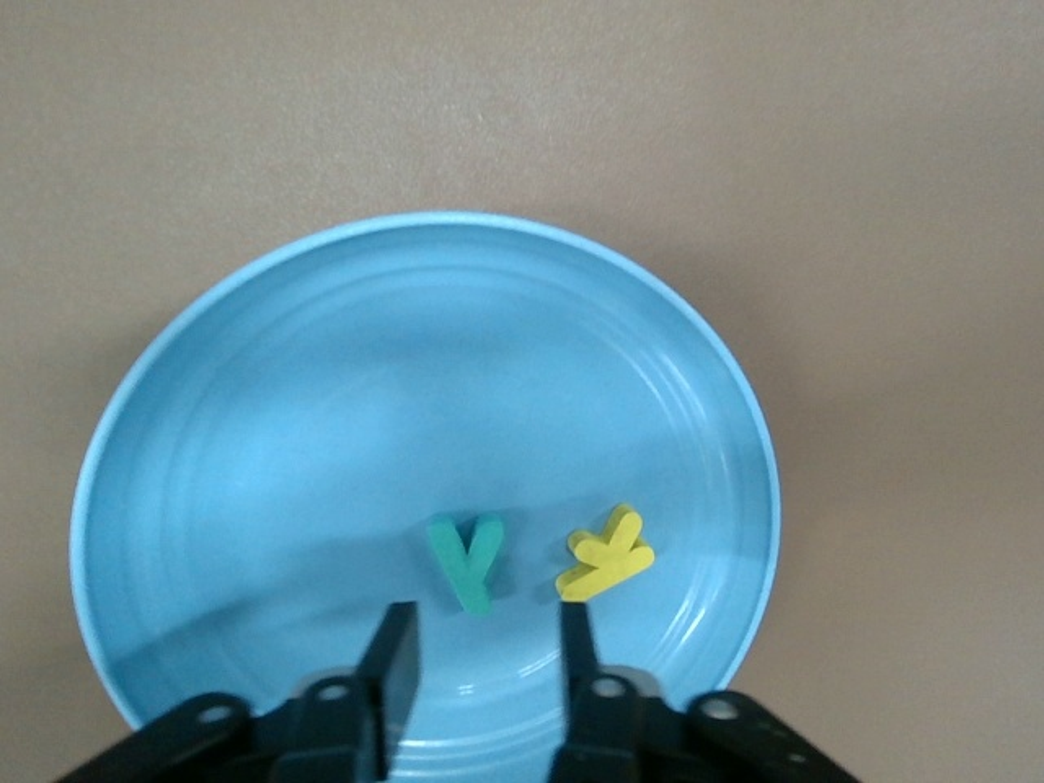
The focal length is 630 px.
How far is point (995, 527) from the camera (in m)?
0.241
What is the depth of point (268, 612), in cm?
18.8
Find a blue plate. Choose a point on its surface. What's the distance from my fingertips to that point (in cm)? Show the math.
Where the fingertips would meet: at (487, 637), depth ≈ 16.4 cm
Blue plate: at (408, 377), depth ≈ 18.0 cm
Forward = object depth − fingertip depth = 18.0 − 16.4 = 1.6 cm
Right of the fingertips ≈ -2.3 cm
Down from the fingertips ≈ -6.8 cm
Distance = √(forward² + right² + down²) = √(1.6² + (-2.3)² + (-6.8)²) = 7.4 cm
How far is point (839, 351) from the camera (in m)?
0.211
